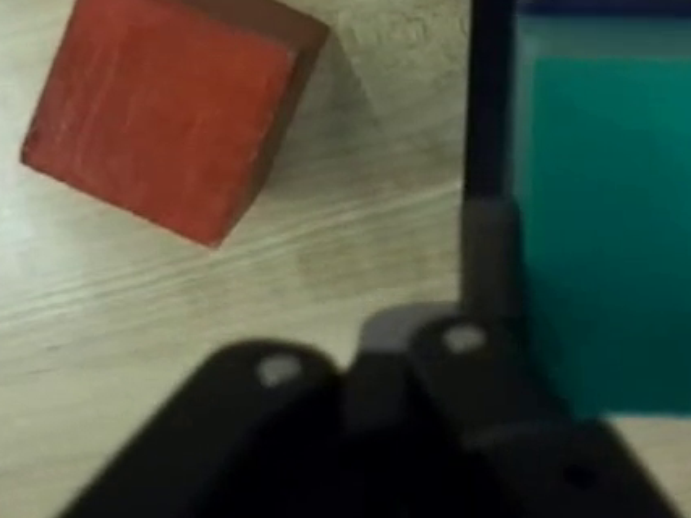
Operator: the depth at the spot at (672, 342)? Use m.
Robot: 0.148
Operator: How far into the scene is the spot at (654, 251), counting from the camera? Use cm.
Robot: 14.5
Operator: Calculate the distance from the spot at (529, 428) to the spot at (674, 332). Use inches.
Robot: 2.0
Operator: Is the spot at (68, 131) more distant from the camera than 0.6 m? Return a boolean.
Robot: false
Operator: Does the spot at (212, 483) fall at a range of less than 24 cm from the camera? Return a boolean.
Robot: true
